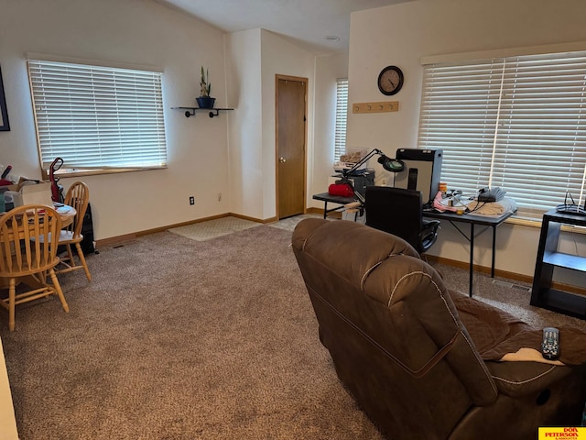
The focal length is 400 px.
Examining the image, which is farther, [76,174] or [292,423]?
[76,174]

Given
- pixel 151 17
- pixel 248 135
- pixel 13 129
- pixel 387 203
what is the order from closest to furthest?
1. pixel 387 203
2. pixel 13 129
3. pixel 151 17
4. pixel 248 135

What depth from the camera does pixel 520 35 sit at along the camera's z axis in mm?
3277

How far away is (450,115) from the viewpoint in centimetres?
377

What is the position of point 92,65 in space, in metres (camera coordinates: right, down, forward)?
(-2.15, -1.65, 4.23)

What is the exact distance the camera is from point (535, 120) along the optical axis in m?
3.35

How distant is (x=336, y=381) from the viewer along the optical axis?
87.0 inches

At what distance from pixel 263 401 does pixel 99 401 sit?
85cm

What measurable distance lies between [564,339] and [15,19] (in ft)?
15.8

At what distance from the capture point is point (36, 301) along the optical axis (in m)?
3.15

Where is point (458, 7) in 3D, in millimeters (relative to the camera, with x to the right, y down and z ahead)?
(1466, -1880, 3508)

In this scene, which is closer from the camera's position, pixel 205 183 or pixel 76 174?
pixel 76 174

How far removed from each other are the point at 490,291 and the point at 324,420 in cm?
217

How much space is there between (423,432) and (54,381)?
6.45 ft

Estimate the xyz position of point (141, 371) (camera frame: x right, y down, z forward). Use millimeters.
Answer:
(-884, 884, 2307)

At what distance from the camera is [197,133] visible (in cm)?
533

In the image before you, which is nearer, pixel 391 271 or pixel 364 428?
pixel 391 271

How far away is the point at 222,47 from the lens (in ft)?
17.8

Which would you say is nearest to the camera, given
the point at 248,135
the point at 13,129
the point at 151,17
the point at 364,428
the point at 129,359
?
the point at 364,428

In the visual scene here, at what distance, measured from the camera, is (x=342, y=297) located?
1412mm

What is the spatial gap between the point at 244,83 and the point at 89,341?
12.7 feet

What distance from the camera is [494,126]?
356 cm

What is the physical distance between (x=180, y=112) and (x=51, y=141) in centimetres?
157
